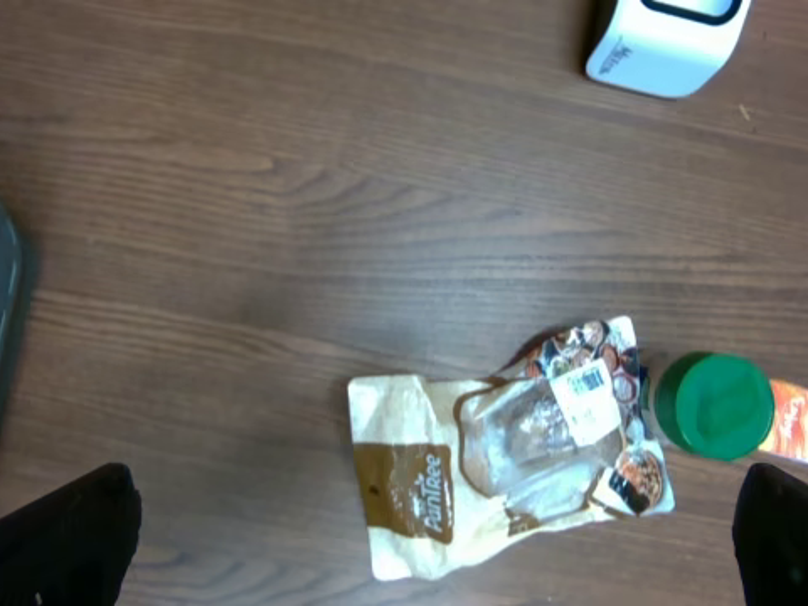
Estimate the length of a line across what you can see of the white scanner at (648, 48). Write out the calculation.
Real size: about 9.2 cm
Opposite edges: (595, 48), (733, 48)
Size in pixels = 733 - 595 = 138 px
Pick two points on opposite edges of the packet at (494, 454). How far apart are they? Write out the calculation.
Real size: about 19.7 cm
Opposite edges: (361, 487), (639, 420)
Size in pixels = sqrt((639 - 361)^2 + (487 - 420)^2) = 286 px
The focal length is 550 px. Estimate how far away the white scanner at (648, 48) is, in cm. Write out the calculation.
Distance from the camera = focal length * real size / size in pixels = 550 * 9.2 / 138 = 36.7 cm
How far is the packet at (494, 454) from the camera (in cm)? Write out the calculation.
Distance from the camera = focal length * real size / size in pixels = 550 * 19.7 / 286 = 37.9 cm
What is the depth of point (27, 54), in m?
0.384
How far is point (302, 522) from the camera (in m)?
0.388
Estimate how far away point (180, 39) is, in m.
0.396
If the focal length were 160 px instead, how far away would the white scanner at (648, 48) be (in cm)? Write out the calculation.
Distance from the camera = focal length * real size / size in pixels = 160 * 9.2 / 138 = 10.7 cm
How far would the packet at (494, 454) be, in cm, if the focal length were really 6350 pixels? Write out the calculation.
Distance from the camera = focal length * real size / size in pixels = 6350 * 19.7 / 286 = 437.4 cm
